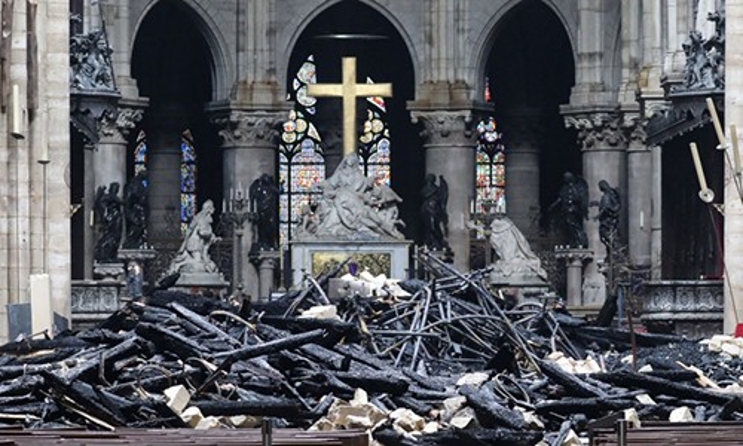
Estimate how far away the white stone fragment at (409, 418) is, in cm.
2525.0
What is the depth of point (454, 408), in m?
25.734
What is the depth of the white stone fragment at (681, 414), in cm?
2581.2
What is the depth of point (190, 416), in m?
24.672
